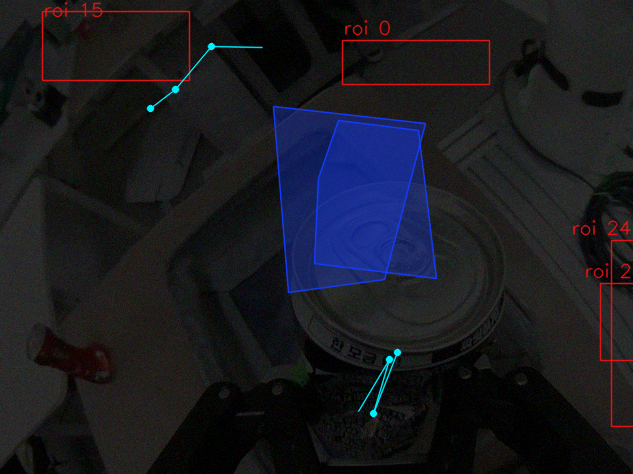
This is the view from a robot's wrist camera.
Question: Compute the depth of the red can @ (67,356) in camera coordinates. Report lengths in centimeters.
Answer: 35.5 cm

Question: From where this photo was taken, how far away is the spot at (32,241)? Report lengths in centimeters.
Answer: 61.4 cm

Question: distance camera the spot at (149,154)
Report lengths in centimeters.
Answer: 178.6 cm

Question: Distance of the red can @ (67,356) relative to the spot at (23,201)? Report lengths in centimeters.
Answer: 61.5 cm

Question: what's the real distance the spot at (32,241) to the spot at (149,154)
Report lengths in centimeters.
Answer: 130.2 cm

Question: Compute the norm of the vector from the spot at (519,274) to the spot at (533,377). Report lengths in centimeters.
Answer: 22.8 cm

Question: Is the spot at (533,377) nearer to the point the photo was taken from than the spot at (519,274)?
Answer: yes

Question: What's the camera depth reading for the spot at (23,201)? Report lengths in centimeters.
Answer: 70.2 cm

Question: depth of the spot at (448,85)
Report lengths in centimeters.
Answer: 130.2 cm

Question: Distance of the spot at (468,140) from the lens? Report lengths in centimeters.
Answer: 48.3 cm

